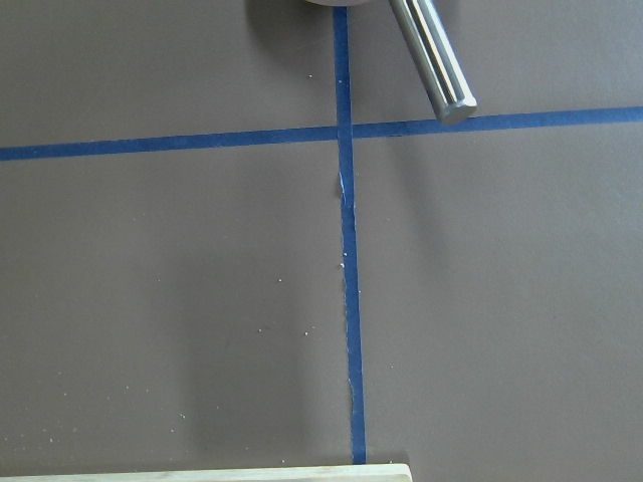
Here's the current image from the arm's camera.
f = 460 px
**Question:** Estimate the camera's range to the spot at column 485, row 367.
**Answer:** 32.8cm

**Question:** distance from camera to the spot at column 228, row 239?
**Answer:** 34.0cm

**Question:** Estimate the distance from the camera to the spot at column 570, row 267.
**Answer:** 32.3cm

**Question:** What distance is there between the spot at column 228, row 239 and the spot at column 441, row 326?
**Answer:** 16.6cm

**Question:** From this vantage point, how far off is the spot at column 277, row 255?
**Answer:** 33.7cm

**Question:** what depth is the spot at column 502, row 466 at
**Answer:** 32.8cm

